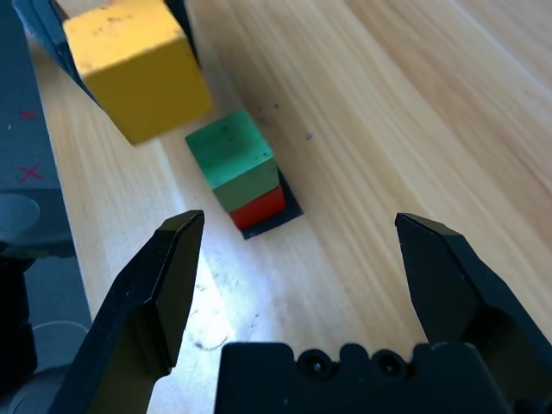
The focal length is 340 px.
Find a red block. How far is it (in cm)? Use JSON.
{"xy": [269, 204], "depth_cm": 24.2}
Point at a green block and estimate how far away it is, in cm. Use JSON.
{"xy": [230, 150], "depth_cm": 19.9}
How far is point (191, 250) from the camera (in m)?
0.111
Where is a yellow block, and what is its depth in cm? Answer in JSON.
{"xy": [134, 60], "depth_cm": 12.9}
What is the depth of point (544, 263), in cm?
21.9
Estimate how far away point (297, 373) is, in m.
0.058
